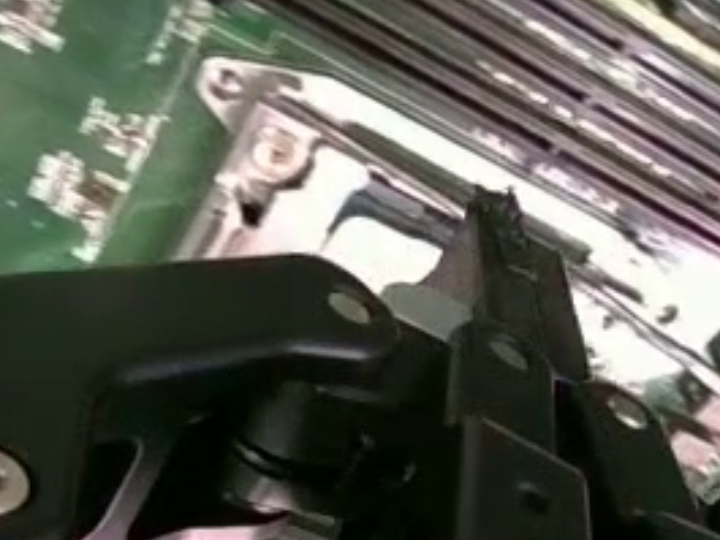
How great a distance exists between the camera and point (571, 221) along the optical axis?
0.198 meters

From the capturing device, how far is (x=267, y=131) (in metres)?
0.185

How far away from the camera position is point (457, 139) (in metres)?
0.189

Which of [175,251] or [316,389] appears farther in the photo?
[175,251]

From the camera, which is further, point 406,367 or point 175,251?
point 175,251

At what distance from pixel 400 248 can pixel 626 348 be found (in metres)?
0.053

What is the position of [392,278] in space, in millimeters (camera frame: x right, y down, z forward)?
(6, 2, 198)

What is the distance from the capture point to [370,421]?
0.112 meters

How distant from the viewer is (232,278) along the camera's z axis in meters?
0.112

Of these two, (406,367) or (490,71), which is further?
(490,71)

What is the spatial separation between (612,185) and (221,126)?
7.0 cm

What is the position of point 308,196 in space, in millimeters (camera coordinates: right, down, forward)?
(-9, -12, 189)

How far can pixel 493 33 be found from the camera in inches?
7.01

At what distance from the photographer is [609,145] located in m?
0.190

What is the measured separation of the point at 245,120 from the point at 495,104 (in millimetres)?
43

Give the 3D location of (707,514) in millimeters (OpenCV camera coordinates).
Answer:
(40, 28, 119)

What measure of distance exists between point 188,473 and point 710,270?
0.127 meters

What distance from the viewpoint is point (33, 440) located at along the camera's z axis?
0.080 meters

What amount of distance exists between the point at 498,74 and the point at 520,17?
1.0 cm

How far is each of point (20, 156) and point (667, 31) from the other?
0.371 feet

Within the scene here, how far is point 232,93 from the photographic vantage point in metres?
0.188
